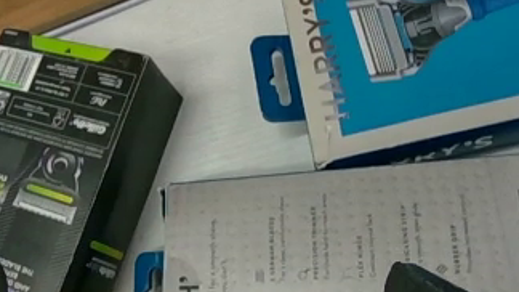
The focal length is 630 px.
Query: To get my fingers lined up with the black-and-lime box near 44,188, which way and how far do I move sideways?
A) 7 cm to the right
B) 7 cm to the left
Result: B
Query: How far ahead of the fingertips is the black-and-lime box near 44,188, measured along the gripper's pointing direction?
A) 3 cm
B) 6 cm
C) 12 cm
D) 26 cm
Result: C
